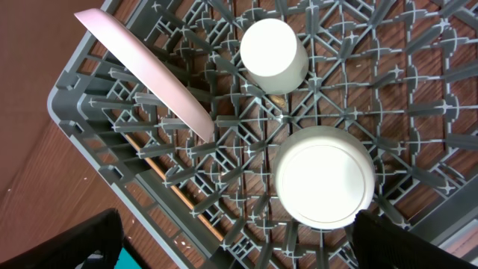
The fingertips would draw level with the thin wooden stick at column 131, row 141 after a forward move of 11.5 inches.
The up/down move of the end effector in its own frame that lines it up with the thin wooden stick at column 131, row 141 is 4.3 inches down.
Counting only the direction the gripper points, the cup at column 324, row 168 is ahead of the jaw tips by 5.5 inches.
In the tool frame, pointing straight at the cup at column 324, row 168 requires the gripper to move down.
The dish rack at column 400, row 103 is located 12.1 inches from the end effector's fingertips.
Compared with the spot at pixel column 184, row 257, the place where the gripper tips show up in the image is higher.
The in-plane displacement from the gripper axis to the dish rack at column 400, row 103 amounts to 8.2 inches right and 0.8 inches down.
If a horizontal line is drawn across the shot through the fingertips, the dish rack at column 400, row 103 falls above it.
